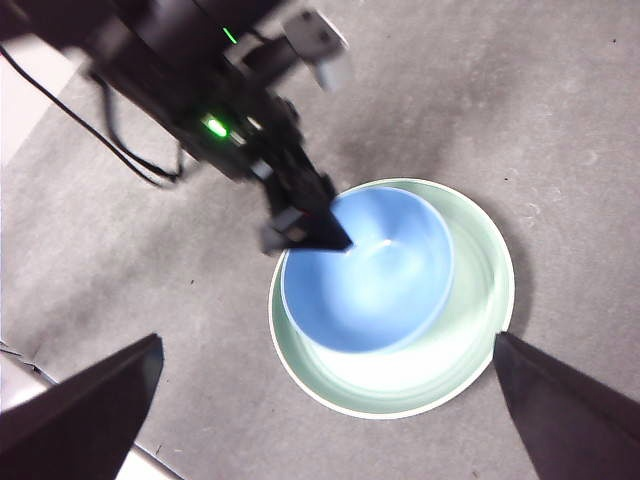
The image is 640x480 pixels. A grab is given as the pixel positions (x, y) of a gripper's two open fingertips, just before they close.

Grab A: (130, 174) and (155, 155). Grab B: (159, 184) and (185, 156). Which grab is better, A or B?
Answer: B

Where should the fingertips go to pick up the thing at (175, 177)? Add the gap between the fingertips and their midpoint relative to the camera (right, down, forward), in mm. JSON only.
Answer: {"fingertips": [[162, 187], [174, 167]], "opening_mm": 30, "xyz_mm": [-195, -75, 551]}

